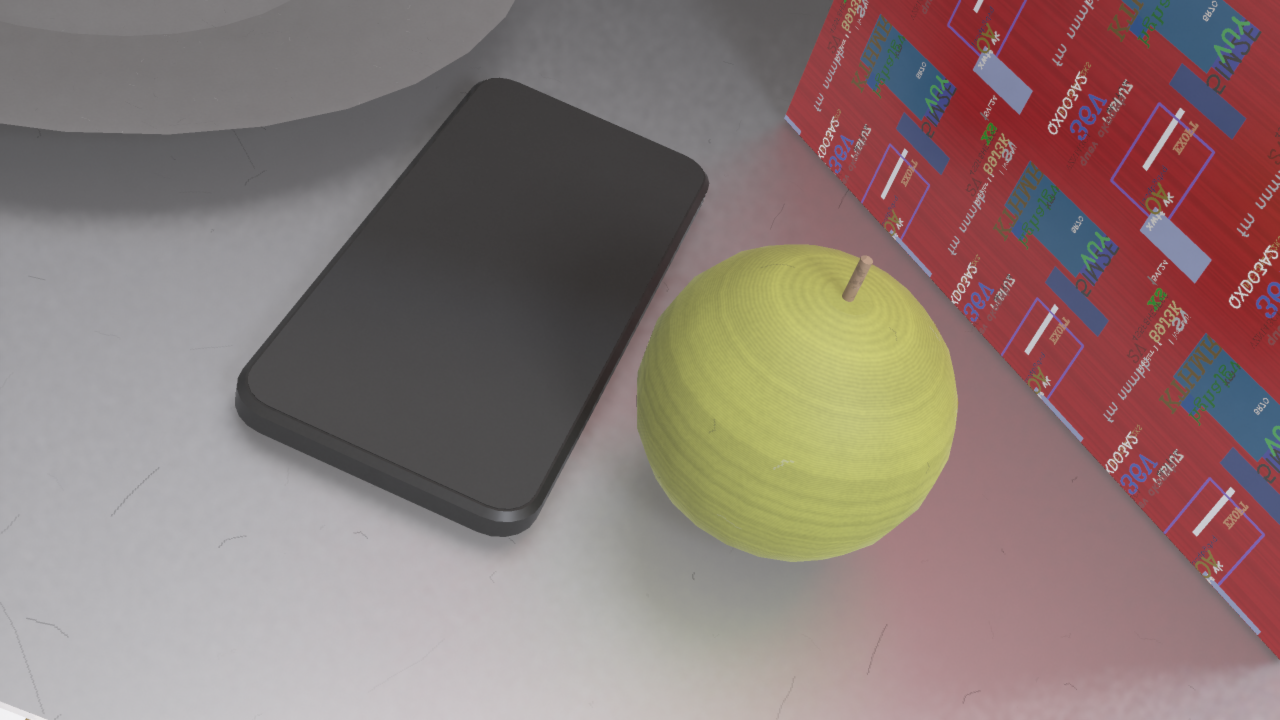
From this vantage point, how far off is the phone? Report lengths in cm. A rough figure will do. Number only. 35
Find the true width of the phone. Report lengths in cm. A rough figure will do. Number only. 7
